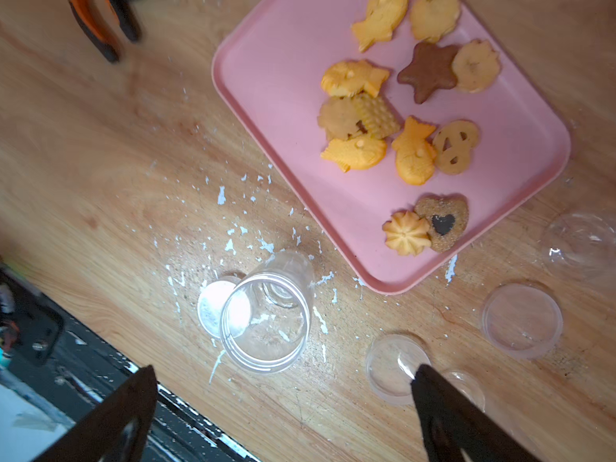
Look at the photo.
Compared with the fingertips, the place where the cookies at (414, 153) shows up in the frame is higher.
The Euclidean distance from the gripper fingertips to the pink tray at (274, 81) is 27.6 centimetres.
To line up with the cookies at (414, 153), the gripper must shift right.
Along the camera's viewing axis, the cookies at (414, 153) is 25.1 centimetres out.
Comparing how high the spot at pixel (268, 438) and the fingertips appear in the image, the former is lower.
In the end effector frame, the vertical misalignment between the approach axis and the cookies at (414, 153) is 3.6 centimetres up.
